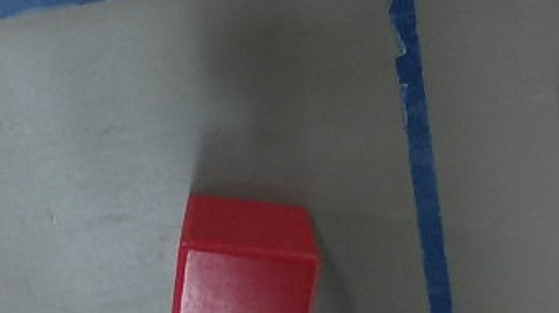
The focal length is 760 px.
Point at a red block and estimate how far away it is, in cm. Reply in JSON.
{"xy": [249, 257], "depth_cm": 26.2}
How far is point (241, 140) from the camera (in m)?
0.301
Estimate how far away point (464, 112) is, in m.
0.300
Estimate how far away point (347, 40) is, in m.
0.290
